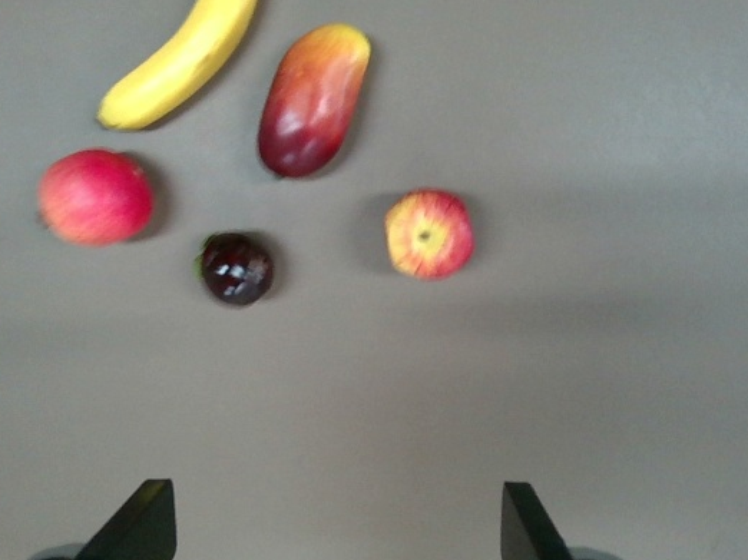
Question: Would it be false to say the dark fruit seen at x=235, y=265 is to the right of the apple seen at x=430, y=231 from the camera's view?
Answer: yes

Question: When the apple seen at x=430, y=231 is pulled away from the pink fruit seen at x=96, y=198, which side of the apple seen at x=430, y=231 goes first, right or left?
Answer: right

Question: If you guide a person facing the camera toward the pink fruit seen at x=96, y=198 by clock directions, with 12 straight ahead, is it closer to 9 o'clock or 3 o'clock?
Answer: 3 o'clock

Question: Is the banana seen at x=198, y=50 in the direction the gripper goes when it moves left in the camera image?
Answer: yes

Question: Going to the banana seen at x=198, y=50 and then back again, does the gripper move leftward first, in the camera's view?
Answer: yes

